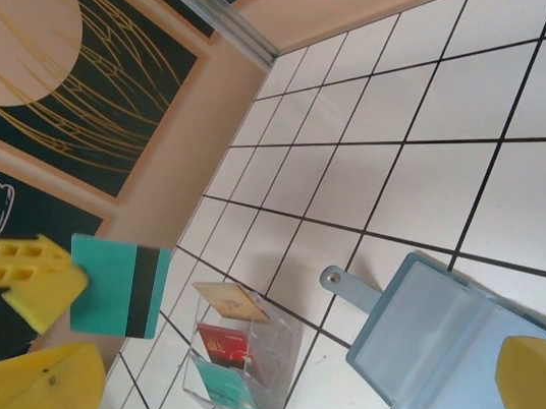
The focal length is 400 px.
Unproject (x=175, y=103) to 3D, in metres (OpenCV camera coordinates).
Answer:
(-0.181, -0.189, 0.761)

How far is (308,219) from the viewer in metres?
0.46

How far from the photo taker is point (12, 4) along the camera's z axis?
62.7cm

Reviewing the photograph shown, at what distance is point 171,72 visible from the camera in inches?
29.62

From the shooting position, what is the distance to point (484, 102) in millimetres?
343

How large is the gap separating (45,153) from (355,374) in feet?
1.97

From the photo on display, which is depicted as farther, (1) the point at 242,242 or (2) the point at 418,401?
(1) the point at 242,242

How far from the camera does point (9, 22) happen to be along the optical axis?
0.63 metres

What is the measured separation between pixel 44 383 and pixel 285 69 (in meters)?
0.69

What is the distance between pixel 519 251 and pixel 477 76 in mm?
182

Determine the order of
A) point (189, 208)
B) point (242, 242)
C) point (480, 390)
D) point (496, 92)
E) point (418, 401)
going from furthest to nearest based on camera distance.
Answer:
point (189, 208)
point (242, 242)
point (496, 92)
point (418, 401)
point (480, 390)

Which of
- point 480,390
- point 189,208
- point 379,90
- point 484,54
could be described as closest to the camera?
point 480,390

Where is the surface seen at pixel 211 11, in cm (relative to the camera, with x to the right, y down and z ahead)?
(-11.4, -35.9, 75.8)

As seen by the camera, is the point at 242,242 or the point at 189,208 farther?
the point at 189,208

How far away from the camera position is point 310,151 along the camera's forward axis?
521 mm

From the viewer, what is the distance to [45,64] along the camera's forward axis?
25.76 inches

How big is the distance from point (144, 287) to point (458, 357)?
0.669 feet

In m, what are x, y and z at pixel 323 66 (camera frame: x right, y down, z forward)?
(0.076, -0.207, 0.605)

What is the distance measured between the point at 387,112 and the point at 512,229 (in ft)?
0.68

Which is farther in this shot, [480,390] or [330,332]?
[330,332]

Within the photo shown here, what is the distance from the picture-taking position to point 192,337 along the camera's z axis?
0.53 m

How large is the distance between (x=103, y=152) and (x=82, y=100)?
0.09 m

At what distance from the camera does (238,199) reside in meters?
0.61
